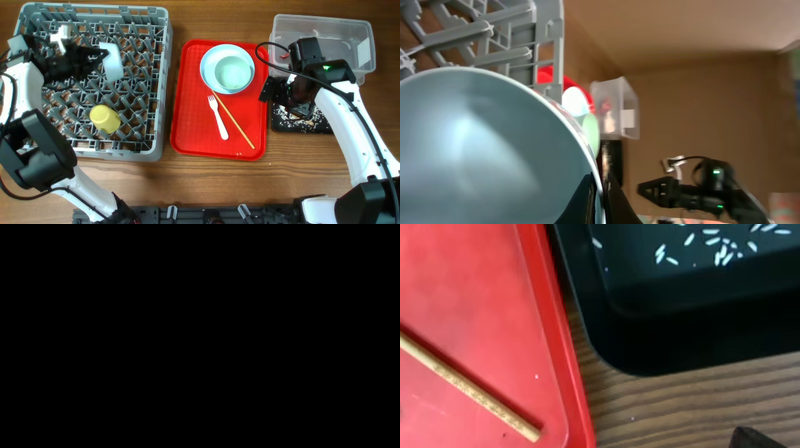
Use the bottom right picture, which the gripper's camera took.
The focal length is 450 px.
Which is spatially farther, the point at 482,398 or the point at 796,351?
the point at 482,398

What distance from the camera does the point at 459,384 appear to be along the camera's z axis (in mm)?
248

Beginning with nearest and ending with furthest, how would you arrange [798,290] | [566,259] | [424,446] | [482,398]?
[566,259]
[798,290]
[482,398]
[424,446]

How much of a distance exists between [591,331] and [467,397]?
10.0cm

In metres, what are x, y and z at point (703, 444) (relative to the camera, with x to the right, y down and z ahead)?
(0.054, 0.059, 0.273)

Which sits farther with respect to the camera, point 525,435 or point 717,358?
point 525,435

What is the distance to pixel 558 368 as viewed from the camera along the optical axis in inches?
9.69

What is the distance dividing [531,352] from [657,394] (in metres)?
0.071

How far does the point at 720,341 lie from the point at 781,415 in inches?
2.89

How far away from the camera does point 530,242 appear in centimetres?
20.8

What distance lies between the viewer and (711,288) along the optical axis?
0.228m

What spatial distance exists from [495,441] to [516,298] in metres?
0.094

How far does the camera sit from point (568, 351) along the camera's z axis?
226 mm

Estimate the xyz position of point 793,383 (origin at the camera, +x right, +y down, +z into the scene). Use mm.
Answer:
(95, 22, 255)

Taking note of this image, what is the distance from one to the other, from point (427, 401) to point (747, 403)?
6.94 inches

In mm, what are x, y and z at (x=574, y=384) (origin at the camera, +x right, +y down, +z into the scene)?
(-14, 24, 235)

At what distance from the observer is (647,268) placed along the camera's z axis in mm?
223

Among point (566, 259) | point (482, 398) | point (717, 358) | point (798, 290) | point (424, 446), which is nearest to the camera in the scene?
point (566, 259)

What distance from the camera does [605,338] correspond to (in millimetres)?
211

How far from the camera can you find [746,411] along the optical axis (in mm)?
263

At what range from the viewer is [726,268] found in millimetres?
224

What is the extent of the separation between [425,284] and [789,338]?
0.171m

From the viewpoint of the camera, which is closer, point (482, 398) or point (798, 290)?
point (798, 290)
